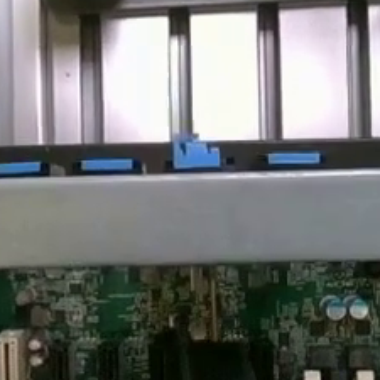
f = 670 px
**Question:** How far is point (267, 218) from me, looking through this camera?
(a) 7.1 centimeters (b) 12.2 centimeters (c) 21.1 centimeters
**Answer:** (b) 12.2 centimeters

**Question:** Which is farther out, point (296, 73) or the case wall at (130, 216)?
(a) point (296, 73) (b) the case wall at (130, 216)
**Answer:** (a) point (296, 73)

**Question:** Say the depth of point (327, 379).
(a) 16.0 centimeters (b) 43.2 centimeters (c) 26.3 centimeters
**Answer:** (c) 26.3 centimeters

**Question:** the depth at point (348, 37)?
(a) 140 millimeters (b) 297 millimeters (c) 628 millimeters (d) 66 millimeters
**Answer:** (b) 297 millimeters

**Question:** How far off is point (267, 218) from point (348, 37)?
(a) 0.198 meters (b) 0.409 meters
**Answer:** (a) 0.198 meters

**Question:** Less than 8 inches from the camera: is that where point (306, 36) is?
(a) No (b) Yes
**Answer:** (a) No

